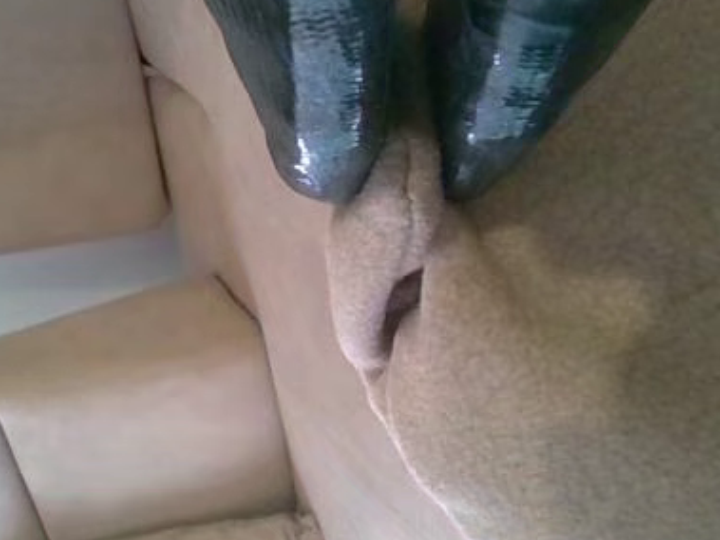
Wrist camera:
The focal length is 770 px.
Q: Determine whether the fabric at (x=629, y=362) or point (x=318, y=99) is closer to the camera.
A: Point (x=318, y=99)
Q: Between the fabric at (x=629, y=362) and point (x=420, y=329), how far is it?
A: About 26 mm
Q: Do you think point (x=348, y=164) or point (x=61, y=390) is closer to the camera?
A: Point (x=348, y=164)
Q: farther from camera: point (x=344, y=19) or point (x=530, y=348)?
A: Point (x=530, y=348)
Q: How much distance separates the camera from point (x=337, y=229)?
A: About 98 mm
Q: Length of the straight line joining point (x=61, y=390) and point (x=530, y=348)?
A: About 847 mm
Q: How far does point (x=337, y=229) sit from point (x=318, y=99)?
A: About 31 mm
